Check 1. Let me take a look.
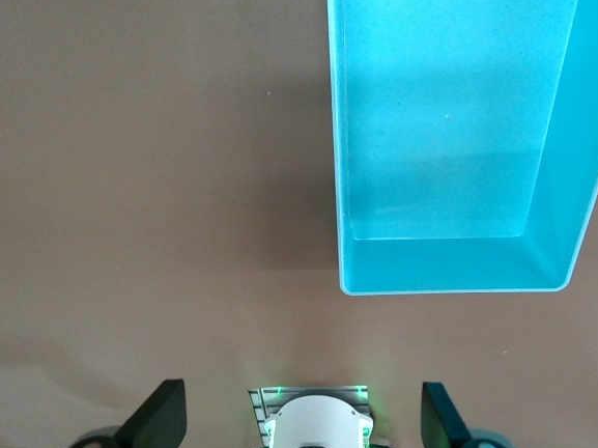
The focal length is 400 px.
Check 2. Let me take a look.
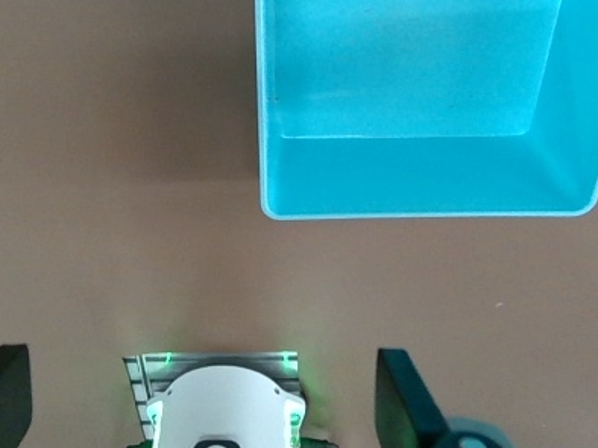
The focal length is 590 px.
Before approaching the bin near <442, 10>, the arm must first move 16.2 centimetres right and 13.2 centimetres up.
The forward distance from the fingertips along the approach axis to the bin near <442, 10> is 30.0 centimetres.
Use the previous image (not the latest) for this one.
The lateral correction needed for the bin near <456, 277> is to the right.
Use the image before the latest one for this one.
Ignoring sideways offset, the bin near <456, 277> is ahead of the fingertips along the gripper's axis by 27.6 centimetres.
